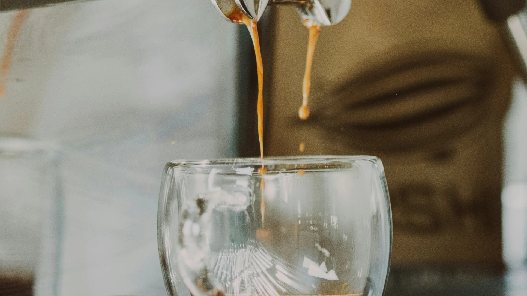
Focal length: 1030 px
Estimate the actual length of the glass cup rim at (273, 160).
1. 0.263 metres
2. 0.165 metres
3. 0.103 metres
4. 0.065 metres
4.
